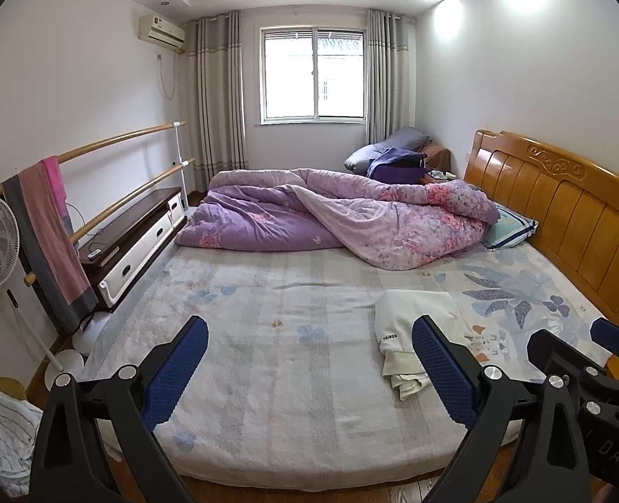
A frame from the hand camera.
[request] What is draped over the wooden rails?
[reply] A grey and pink cloth
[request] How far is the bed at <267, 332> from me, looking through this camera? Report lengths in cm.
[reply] 73.5 centimeters
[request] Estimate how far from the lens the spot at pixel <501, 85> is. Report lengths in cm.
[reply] 123.3 centimeters
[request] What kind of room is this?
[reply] A bedroom
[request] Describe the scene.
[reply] A large bed with a wooden headboard fills the room, with bunched-up bedding towards its far side and a folded pale cloth on the sheet. A window with curtains is at the back, and wooden rails and a low cabinet stand along the left wall. Dark gripper jaws with blue pads show at the bottom.
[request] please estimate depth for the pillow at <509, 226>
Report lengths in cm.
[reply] 112.3 centimeters
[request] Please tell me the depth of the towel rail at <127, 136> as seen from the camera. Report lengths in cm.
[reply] 146.7 centimeters
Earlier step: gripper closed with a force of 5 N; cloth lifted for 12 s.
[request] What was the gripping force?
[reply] 5 N
